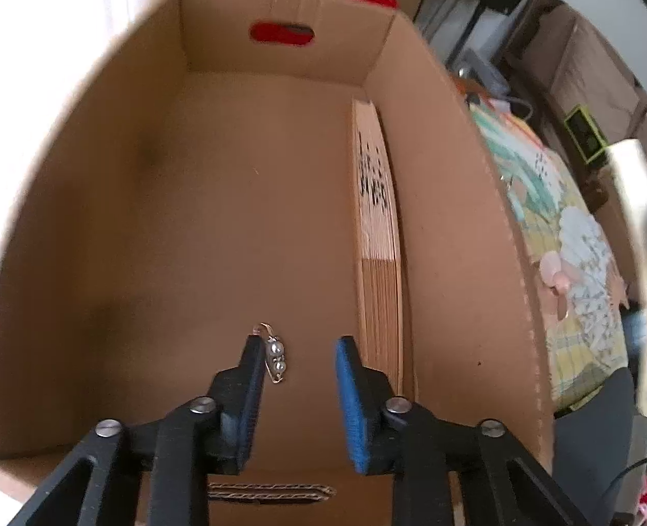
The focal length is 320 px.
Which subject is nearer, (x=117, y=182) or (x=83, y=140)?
(x=83, y=140)

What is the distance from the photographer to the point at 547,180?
0.37 m

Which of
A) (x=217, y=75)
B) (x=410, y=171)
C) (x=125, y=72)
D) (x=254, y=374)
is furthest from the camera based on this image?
(x=217, y=75)

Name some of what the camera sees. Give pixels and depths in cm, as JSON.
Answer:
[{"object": "folded wooden fan", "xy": [376, 243], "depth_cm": 22.6}, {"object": "small silver bead earring", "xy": [275, 361], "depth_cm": 19.0}, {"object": "large cardboard box", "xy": [456, 243], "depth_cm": 17.5}]

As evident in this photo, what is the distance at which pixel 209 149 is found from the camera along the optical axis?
0.24 m

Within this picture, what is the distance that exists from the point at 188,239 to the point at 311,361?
0.12 m

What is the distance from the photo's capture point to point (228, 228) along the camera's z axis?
0.720 ft

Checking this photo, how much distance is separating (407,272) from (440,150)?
9.1 centimetres

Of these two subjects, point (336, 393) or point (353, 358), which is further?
point (336, 393)

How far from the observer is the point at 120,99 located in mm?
161

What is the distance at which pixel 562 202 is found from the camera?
0.38m

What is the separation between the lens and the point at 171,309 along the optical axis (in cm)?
18.7

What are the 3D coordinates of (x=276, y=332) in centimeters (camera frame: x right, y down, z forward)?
(-3.0, 4.4, 19.8)

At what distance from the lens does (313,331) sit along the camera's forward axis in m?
0.20

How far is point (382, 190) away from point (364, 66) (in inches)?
6.74

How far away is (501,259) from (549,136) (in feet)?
2.76

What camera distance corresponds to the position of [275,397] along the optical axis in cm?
18.1

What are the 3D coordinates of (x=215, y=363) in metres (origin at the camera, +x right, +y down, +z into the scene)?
(-0.066, 0.063, 0.181)
